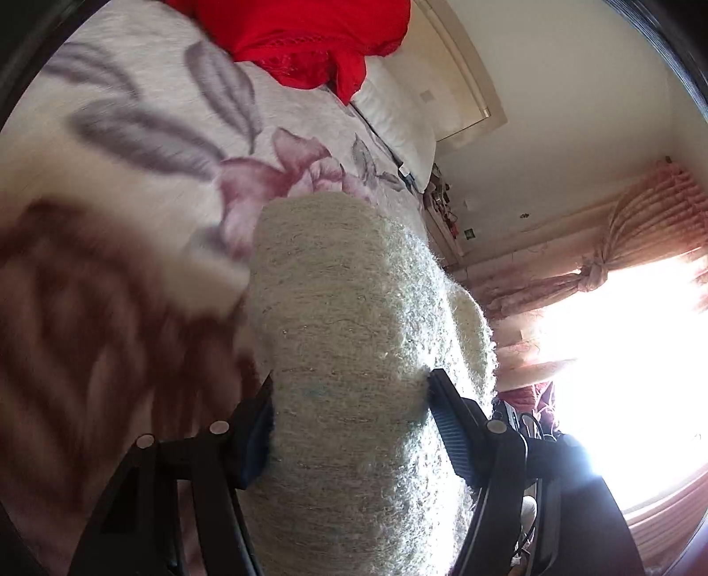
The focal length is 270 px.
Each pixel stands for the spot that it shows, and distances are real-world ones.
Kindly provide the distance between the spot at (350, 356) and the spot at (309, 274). 1.5 in
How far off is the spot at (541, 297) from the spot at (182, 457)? 55.5 in
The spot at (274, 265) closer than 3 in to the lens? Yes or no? No
